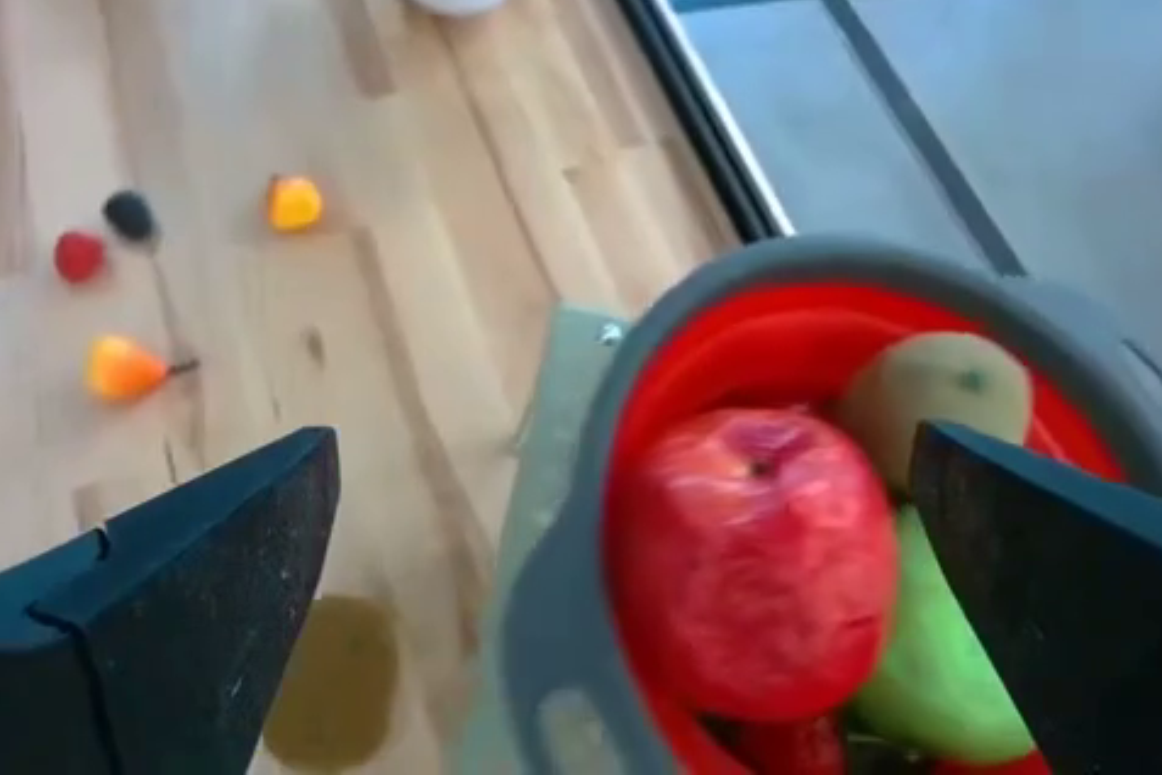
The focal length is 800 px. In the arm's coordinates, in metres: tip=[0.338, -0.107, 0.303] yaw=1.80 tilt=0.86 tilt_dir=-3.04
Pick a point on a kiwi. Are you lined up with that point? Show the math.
Kiwi: at (946, 376)
Where the gripper would land if lowered vertically: (556, 593)
Gap right in the picture: about 0.114 m
Gap up in the picture: about 0.063 m
Picture right, in the arm's axes = (cos(yaw), sin(yaw)) = (cos(1.80), sin(1.80)) = (-0.227, 0.974)
Picture up, in the arm's axes = (-sin(yaw), cos(yaw)) = (-0.974, -0.227)
Move = gap right * picture right + gap up * picture up = 0.114 * (-0.227, 0.974) + 0.063 * (-0.974, -0.227) = (-0.087, 0.097) m
Target = tip + move = (0.338, -0.107) + (-0.087, 0.097) = (0.251, -0.010) m
Distance to move = sqrt((-0.087)^2 + 0.097^2) = 0.130 m
Lined up (within 0.02 m)? 0.130 >= 0.02, so no
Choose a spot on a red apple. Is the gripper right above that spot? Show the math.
Red apple: at (751, 534)
Where the gripper would land if lowered vertically: (556, 593)
Gap right in the picture: about 0.043 m
Gap up in the picture: about 0.009 m
Picture right, in the arm's axes = (cos(yaw), sin(yaw)) = (cos(1.80), sin(1.80)) = (-0.227, 0.974)
Picture up, in the arm's axes = (-sin(yaw), cos(yaw)) = (-0.974, -0.227)
Move = gap right * picture right + gap up * picture up = 0.043 * (-0.227, 0.974) + 0.009 * (-0.974, -0.227) = (-0.019, 0.040) m
Target = tip + move = (0.338, -0.107) + (-0.019, 0.040) = (0.319, -0.067) m
Distance to move = sqrt((-0.019)^2 + 0.040^2) = 0.044 m
Lined up (within 0.02 m)? 0.044 >= 0.02, so no
